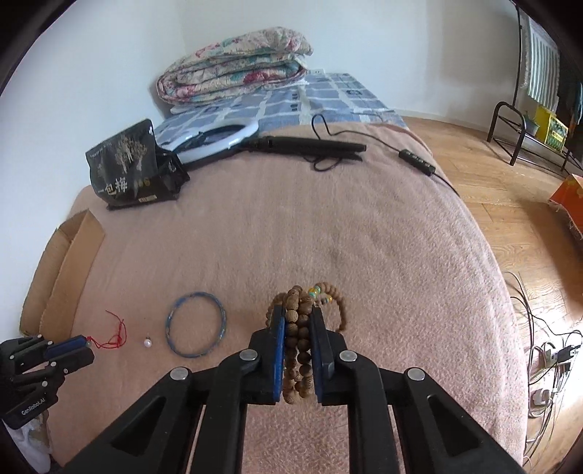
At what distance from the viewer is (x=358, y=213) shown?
10.34 inches

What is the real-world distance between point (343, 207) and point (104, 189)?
46.7 cm

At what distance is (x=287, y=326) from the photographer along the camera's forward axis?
0.367 feet

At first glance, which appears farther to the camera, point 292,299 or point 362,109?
point 362,109

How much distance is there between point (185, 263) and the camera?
252mm

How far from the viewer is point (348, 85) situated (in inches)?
31.01

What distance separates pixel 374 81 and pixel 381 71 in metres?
0.09

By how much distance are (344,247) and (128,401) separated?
29.5 cm

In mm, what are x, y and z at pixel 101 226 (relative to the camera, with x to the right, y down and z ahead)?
(-371, -53, 316)

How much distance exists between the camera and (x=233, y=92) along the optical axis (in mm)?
829

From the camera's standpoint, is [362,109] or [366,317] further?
[362,109]

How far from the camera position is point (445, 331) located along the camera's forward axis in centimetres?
16.4

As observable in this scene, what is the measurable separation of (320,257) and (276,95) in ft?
2.71

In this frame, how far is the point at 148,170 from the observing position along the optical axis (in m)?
0.30

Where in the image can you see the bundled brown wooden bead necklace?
[297,328]

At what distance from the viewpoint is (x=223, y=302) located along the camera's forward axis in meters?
0.21

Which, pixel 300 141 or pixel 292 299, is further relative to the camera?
pixel 300 141

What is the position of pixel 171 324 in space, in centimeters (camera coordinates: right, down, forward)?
(-12.7, 7.5, 20.3)
